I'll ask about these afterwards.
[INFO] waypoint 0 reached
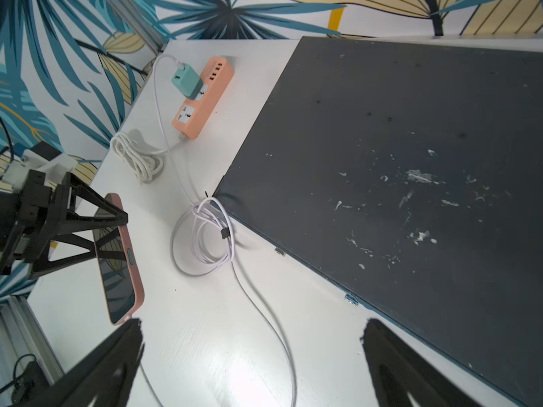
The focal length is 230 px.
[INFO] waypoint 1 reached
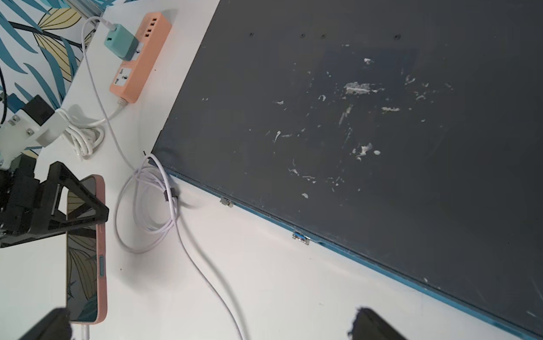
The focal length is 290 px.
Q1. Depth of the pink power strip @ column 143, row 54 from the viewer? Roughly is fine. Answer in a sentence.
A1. The distance from the camera to the pink power strip @ column 143, row 54 comes out to 47 cm.

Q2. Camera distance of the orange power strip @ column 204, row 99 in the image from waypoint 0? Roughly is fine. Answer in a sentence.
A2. The distance between the lens and the orange power strip @ column 204, row 99 in the image from waypoint 0 is 43 cm.

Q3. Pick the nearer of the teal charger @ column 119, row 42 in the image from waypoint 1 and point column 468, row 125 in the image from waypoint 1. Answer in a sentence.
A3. Checking the teal charger @ column 119, row 42 in the image from waypoint 1 against point column 468, row 125 in the image from waypoint 1, the one with less depth is point column 468, row 125 in the image from waypoint 1.

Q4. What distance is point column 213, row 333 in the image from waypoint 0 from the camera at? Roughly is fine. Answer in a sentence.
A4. The distance from the camera to point column 213, row 333 in the image from waypoint 0 comes out to 32 cm.

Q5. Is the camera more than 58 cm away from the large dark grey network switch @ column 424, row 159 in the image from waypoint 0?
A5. No.

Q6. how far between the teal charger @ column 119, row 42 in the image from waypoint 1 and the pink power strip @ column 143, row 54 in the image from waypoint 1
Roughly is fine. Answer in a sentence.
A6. A straight line from the teal charger @ column 119, row 42 in the image from waypoint 1 to the pink power strip @ column 143, row 54 in the image from waypoint 1 would be 4 cm long.

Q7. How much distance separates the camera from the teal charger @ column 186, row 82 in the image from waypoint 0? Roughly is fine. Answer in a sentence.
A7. The range from the camera to the teal charger @ column 186, row 82 in the image from waypoint 0 is 40 cm.

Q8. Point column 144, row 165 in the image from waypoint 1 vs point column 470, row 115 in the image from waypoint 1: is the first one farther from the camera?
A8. Yes.

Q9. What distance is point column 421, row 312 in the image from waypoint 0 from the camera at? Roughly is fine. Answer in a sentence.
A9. The picture puts point column 421, row 312 in the image from waypoint 0 at a depth of 22 cm.

